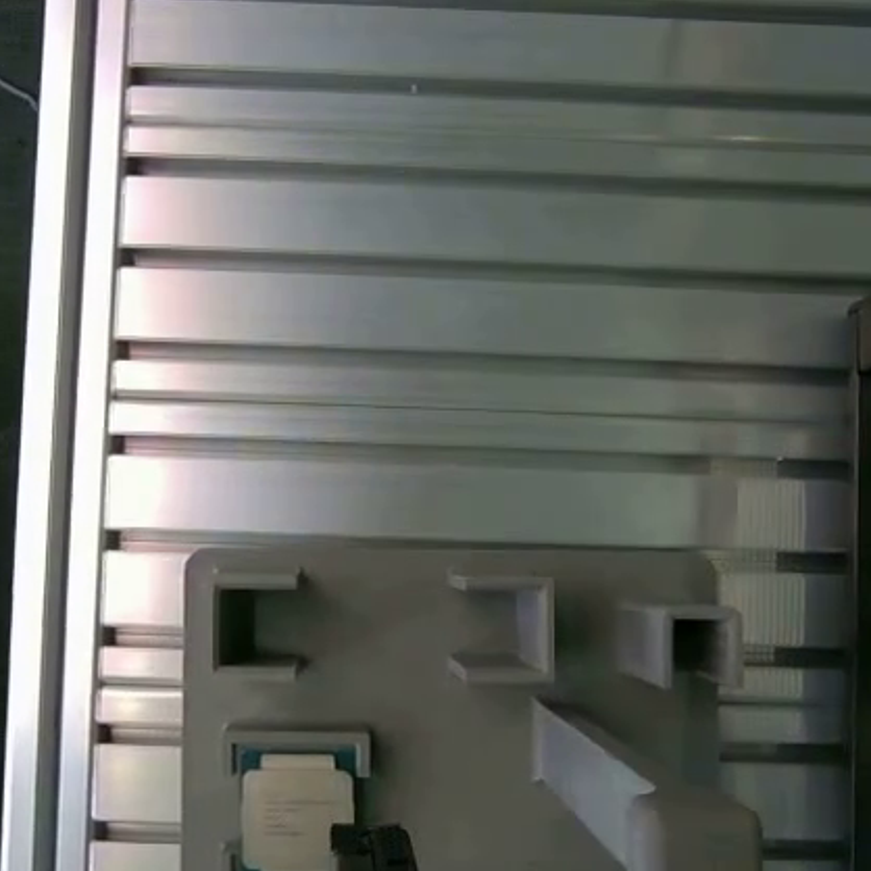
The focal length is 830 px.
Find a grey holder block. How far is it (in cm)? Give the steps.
Position in the image: (667, 640)
Edge pixels: (617, 645), (740, 645)
Apparent span = 740 - 617 = 123 px
Actual span ≈ 4.7 cm
Distance = focal length · actual span / apparent span = 830 · 4.7 / 123 = 31.7 cm
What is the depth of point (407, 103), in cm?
35.0
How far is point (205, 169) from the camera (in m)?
0.350
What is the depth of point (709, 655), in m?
0.312
